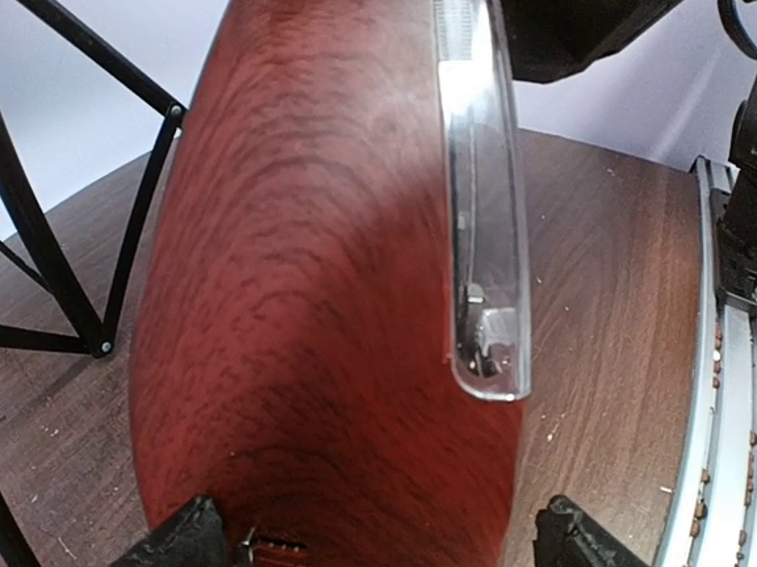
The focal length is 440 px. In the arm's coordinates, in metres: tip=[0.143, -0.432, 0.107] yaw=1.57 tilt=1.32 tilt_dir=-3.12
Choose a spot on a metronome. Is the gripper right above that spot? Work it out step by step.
Metronome: at (325, 295)
Spot straight below the gripper: (380, 524)
Error right in the picture ≈ -0.008 m
Error up in the picture ≈ 0.024 m
Picture right, in the arm's axes = (cos(yaw), sin(yaw)) = (cos(1.57), sin(1.57)) = (0.001, 1.000)
Picture up, in the arm's axes = (-sin(yaw), cos(yaw)) = (-1.000, 0.001)
Move = error right × picture right + error up × picture up = -0.008 × (0.001, 1.000) + 0.024 × (-1.000, 0.001) = (-0.024, -0.008) m
Goal = tip + move = (0.143, -0.432) + (-0.024, -0.008) = (0.119, -0.440) m
Distance to move = √((-0.024)² + (-0.008)²) = 0.025 m
Lined up (within 0.02 m)? 0.025 ≥ 0.02, so no
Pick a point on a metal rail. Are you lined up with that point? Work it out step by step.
Metal rail: at (732, 400)
Spot straight below the gripper: (380, 524)
Error right in the picture ≈ 0.207 m
Error up in the picture ≈ 0.080 m
Picture right, in the arm's axes = (cos(yaw), sin(yaw)) = (cos(1.57), sin(1.57)) = (0.001, 1.000)
Picture up, in the arm's axes = (-sin(yaw), cos(yaw)) = (-1.000, 0.001)
Move = error right × picture right + error up × picture up = 0.207 × (0.001, 1.000) + 0.080 × (-1.000, 0.001) = (-0.080, 0.207) m
Goal = tip + move = (0.143, -0.432) + (-0.080, 0.207) = (0.063, -0.225) m
Distance to move = √((-0.080)² + 0.207²) = 0.222 m
Lined up (within 0.02 m)? 0.222 ≥ 0.02, so no
